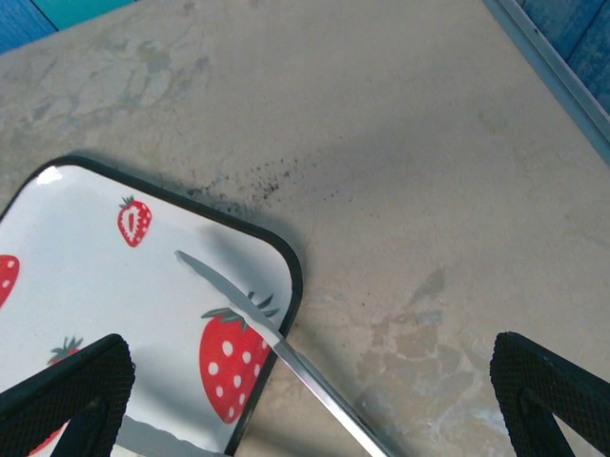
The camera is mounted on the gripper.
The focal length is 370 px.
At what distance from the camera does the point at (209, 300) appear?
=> 27.7 cm
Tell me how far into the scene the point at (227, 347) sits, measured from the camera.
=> 26.5 cm
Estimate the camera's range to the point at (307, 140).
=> 31.4 cm
